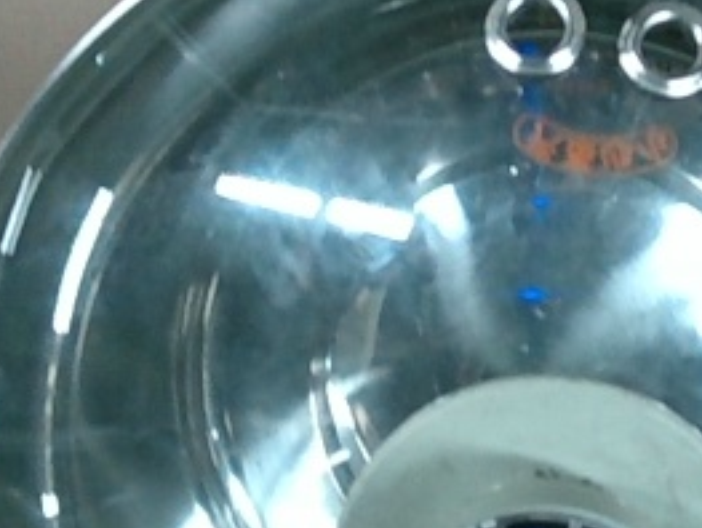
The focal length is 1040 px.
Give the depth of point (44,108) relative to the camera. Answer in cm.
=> About 19.1 centimetres from the camera.
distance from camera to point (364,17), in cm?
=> Estimated at 18.9 centimetres.
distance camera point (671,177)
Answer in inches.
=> 7.3 inches.
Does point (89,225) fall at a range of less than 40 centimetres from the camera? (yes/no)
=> Yes
